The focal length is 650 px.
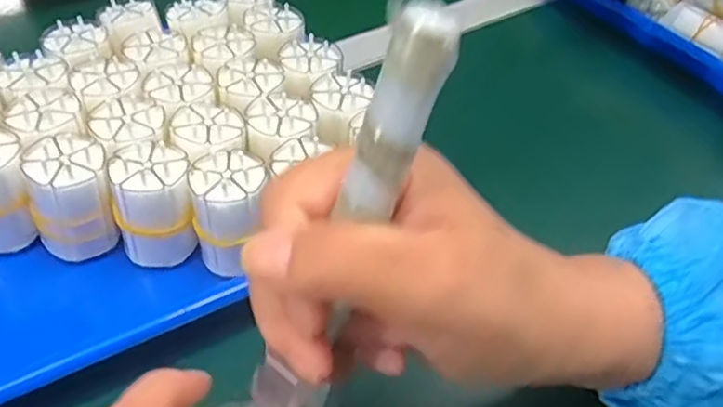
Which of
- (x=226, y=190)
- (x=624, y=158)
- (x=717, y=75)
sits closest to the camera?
(x=226, y=190)

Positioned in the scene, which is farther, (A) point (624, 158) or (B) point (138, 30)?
(A) point (624, 158)

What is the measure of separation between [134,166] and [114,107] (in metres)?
0.049

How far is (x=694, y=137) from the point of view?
52.6cm

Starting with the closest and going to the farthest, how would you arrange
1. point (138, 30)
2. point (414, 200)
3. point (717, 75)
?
point (414, 200)
point (138, 30)
point (717, 75)

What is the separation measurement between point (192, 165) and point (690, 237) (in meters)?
0.224

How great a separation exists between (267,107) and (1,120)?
5.37 inches

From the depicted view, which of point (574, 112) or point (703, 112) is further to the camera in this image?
point (574, 112)

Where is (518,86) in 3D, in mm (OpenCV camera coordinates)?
(153, -114, 635)

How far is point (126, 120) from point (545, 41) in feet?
1.299

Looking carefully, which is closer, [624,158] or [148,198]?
[148,198]

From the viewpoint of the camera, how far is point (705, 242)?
24.2 centimetres

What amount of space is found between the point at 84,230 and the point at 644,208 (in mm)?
496

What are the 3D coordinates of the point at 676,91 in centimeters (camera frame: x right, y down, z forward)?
(25.4, -9.0, 52.5)

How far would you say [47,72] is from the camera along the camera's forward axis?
37.1 cm

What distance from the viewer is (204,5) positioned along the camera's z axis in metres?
0.434

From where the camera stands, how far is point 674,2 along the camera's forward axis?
1.808 ft

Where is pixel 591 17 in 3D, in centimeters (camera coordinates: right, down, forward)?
(20.1, -16.3, 57.0)

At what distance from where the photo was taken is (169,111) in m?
0.351

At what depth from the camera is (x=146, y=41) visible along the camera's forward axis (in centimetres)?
39.8

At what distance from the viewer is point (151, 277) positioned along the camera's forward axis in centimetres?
34.9

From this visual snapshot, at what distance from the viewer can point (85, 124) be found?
1.108 feet

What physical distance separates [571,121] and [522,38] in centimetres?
9.1
